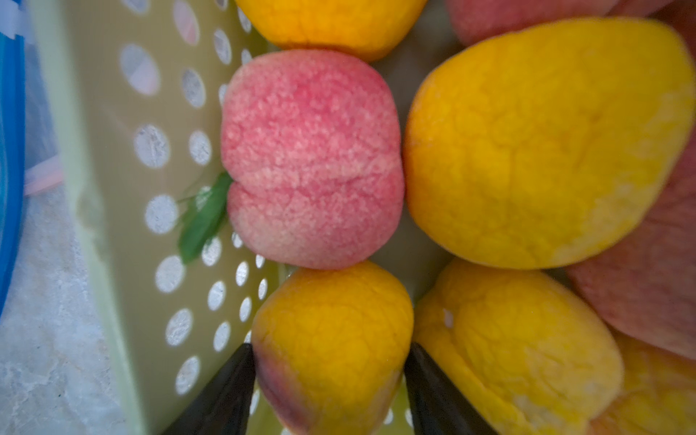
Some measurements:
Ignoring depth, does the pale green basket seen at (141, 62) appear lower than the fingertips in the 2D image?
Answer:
no
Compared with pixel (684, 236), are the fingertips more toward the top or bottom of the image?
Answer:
bottom
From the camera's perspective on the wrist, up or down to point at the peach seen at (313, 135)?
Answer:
up
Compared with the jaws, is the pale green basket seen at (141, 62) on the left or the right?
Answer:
left
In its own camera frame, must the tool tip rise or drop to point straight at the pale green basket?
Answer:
up
